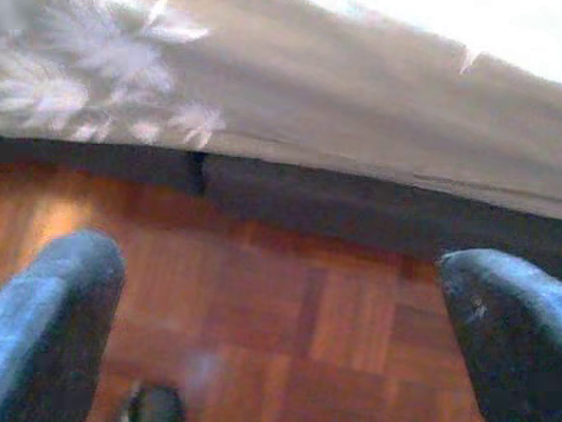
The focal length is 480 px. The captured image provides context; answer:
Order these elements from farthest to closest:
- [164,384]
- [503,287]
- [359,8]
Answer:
1. [164,384]
2. [359,8]
3. [503,287]

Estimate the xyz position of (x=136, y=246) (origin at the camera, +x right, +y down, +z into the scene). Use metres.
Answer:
(-0.214, 0.053, 0.688)

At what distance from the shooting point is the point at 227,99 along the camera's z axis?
14.15 inches

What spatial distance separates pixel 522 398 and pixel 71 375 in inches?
2.77

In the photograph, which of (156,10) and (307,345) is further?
(307,345)

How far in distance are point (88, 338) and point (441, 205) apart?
45.0 centimetres

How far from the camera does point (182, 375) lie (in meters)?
0.66

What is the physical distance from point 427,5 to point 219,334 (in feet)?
1.74

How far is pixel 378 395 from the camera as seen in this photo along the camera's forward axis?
26.87 inches

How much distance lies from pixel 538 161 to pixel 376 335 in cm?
39.6

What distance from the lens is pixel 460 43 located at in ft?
0.89

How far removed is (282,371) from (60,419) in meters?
0.64

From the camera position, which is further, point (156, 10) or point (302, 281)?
point (302, 281)

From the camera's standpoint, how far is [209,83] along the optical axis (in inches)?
13.51

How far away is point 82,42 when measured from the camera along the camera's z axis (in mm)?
298

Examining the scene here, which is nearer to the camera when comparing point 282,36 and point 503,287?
point 503,287

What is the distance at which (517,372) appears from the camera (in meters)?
0.07

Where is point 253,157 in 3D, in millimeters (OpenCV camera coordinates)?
(-26, -50, 451)

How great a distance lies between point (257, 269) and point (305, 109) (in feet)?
1.24

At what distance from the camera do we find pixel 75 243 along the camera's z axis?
0.279 ft

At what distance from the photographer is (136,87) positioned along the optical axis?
0.35 m

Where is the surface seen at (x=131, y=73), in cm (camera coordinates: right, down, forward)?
(-10.6, -9.7, 33.5)

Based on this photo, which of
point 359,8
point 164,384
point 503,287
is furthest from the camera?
point 164,384
